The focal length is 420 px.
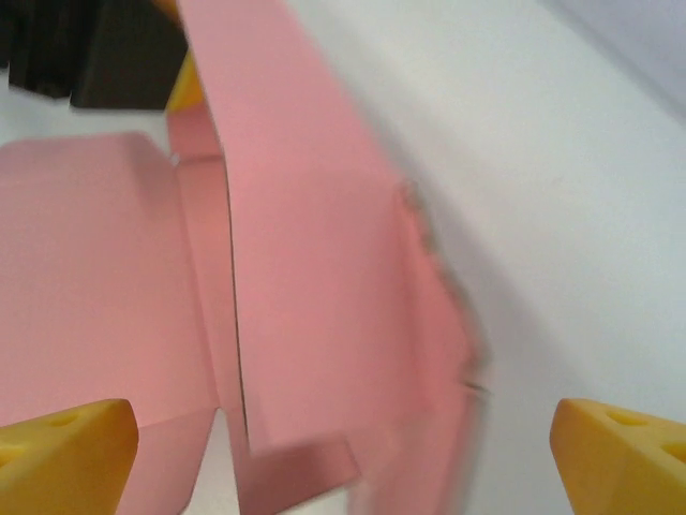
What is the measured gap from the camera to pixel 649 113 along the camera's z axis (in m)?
0.383

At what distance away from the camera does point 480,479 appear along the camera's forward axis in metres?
0.223

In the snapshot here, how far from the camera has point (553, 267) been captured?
292 millimetres

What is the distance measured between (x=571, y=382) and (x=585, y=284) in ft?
0.238

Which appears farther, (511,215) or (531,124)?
(531,124)

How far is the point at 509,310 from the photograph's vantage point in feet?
0.890

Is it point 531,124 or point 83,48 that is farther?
point 531,124

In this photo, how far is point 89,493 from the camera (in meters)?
0.077

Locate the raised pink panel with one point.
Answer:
(310,290)

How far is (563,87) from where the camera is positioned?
1.254 feet

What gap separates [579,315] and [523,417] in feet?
0.274

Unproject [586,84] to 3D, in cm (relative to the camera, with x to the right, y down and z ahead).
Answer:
(22.7, -16.2, 38.9)

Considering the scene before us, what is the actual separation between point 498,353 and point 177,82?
9.02 inches

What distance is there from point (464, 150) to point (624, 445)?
0.935 feet

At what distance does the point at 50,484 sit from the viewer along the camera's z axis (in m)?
0.067

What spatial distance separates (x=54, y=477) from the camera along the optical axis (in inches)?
2.66

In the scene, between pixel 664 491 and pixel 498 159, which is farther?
pixel 498 159

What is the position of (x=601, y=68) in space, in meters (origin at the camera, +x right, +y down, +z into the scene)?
(0.250, -0.184, 0.404)
